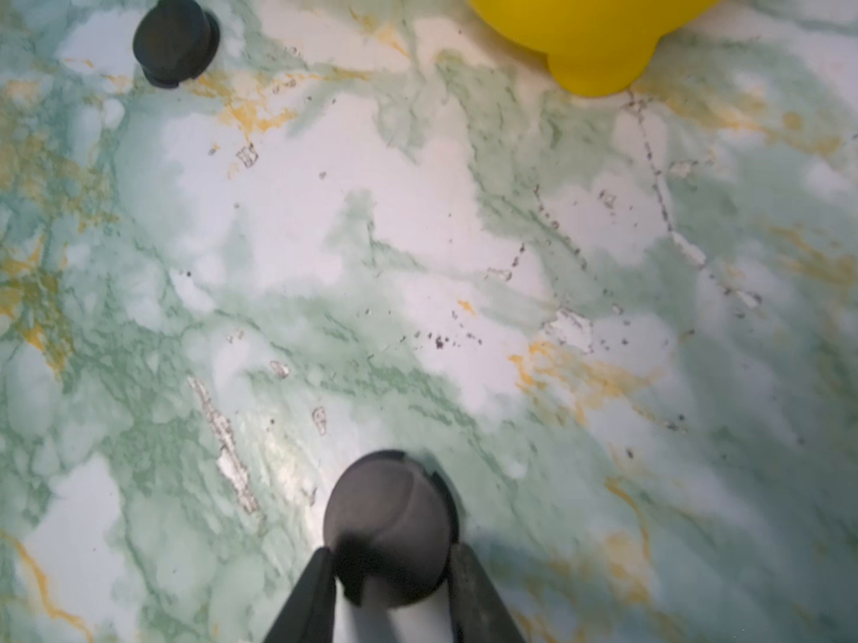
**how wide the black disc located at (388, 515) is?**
Looks like 0.032 meters.

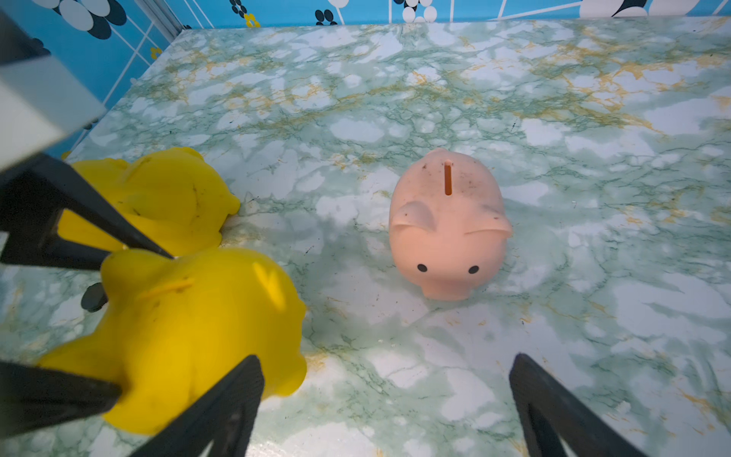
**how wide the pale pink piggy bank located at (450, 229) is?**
Looks like 0.097 meters.

